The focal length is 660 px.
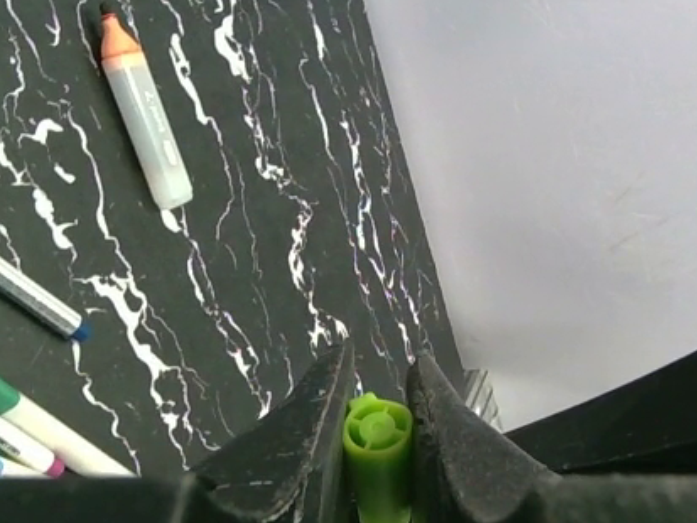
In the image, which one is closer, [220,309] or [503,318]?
[220,309]

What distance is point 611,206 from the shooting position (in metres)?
0.64

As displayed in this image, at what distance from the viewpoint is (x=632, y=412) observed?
15.0cm

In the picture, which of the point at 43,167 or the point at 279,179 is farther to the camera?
the point at 279,179

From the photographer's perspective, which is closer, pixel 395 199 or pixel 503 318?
pixel 395 199

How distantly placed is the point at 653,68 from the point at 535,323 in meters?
0.29

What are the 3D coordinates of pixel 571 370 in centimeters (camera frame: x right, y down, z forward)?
(25.4, 12.4, 73.8)

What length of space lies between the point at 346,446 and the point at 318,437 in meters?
0.02

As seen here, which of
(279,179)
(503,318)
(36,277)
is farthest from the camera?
(503,318)

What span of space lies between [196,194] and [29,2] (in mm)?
124

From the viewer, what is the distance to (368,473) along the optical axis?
0.362 ft

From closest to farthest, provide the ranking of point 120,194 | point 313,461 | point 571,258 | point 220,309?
point 313,461 < point 120,194 < point 220,309 < point 571,258

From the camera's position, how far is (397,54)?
0.66 m

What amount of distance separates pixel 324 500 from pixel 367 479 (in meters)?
0.03

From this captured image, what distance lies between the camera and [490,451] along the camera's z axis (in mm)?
84

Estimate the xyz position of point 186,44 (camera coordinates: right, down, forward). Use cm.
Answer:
(-9.2, -12.4, 38.6)

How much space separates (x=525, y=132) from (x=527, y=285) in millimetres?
170

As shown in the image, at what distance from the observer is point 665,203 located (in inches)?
24.57

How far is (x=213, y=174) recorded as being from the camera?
39.4 centimetres

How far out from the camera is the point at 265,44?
458 mm

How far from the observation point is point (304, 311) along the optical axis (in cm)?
46.1

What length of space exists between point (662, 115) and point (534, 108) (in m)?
0.12

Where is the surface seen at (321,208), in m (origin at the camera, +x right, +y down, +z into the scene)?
(-0.019, -0.039, 0.497)
